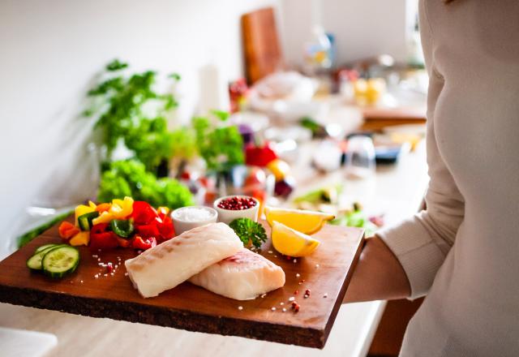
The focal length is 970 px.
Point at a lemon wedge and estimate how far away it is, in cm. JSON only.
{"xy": [298, 219], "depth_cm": 115.7}
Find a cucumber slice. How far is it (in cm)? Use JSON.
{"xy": [40, 256], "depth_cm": 108.6}
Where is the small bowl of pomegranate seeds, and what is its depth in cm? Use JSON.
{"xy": [237, 208], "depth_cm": 117.8}
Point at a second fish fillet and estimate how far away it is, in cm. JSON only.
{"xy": [181, 258], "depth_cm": 102.9}
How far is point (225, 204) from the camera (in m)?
1.187
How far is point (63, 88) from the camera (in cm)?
155.4
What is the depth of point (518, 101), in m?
1.009
